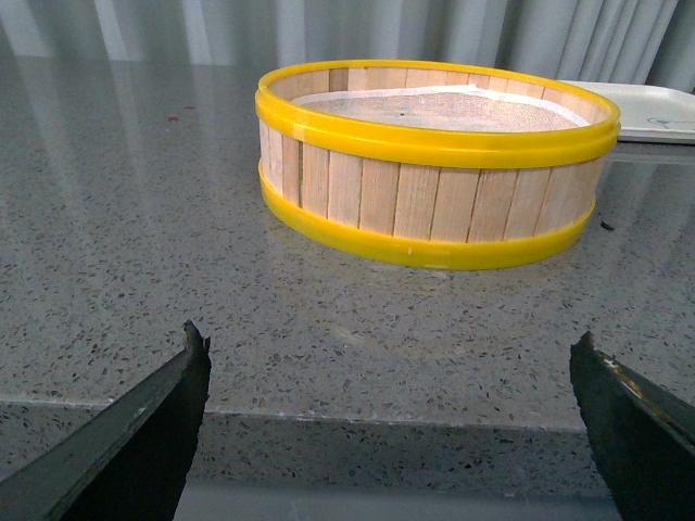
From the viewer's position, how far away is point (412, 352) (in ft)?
0.539

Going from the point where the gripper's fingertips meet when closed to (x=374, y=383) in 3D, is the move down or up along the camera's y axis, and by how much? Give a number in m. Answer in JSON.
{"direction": "down", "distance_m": 0.019}

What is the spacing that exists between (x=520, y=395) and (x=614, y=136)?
148 mm

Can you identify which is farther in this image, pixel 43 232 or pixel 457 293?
pixel 43 232

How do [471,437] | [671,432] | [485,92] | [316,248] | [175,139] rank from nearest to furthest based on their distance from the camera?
[671,432] → [471,437] → [316,248] → [485,92] → [175,139]

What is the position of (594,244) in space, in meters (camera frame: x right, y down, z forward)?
(0.140, -0.013, 0.244)

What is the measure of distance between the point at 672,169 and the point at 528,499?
350 millimetres

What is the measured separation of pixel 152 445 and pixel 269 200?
0.636 feet

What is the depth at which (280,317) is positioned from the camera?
17.8 cm

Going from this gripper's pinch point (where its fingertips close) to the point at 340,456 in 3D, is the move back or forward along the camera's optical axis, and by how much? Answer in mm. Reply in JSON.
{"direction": "forward", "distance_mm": 44}

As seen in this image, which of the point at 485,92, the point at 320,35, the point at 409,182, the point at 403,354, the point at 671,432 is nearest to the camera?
the point at 671,432

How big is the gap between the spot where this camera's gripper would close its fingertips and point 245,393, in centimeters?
6.4

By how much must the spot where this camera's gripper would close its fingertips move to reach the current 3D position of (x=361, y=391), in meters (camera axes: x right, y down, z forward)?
(-0.004, 0.021, 0.046)

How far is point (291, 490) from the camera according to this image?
15.4cm

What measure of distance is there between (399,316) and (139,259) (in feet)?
0.422

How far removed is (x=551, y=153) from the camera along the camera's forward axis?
0.188 m

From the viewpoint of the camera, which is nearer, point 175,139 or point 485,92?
point 485,92

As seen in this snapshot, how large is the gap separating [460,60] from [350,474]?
2.349 ft

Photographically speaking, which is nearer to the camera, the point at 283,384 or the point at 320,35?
the point at 283,384

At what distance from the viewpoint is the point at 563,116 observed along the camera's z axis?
30.2 cm

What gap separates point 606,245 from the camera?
0.244 metres

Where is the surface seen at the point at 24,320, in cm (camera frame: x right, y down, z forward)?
(-12.8, 2.1, 17.0)

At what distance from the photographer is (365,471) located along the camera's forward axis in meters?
0.149

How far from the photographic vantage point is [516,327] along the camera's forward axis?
7.07 inches

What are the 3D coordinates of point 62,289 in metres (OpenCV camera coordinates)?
(-0.124, 0.010, 0.188)

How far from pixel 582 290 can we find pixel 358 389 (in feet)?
0.414

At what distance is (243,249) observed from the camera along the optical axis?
8.83 inches
